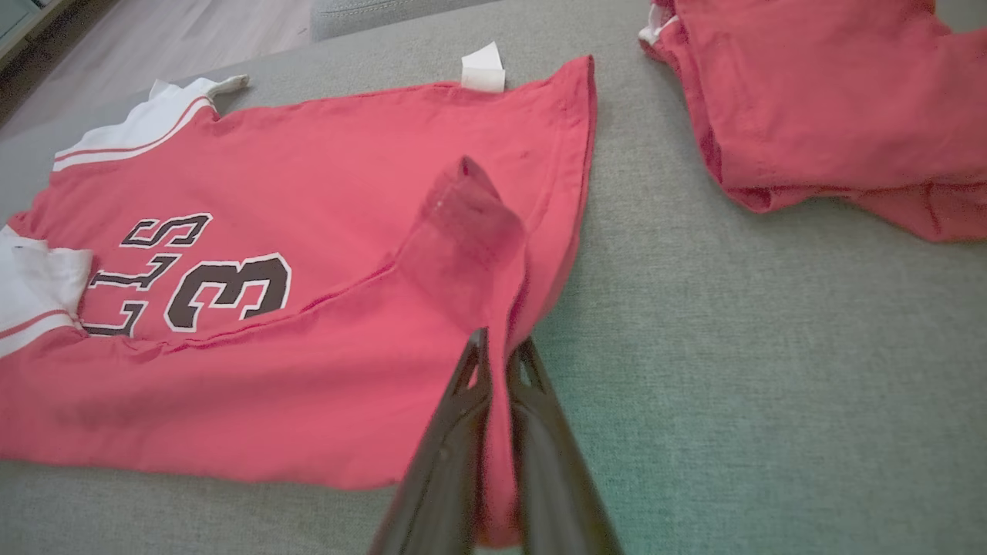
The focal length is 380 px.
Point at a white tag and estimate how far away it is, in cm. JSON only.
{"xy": [484, 74], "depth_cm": 23.7}
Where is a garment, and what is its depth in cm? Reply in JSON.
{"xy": [834, 85], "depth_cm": 15.7}
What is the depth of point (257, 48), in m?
1.163
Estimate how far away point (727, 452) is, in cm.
13.6
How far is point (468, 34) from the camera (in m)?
0.284
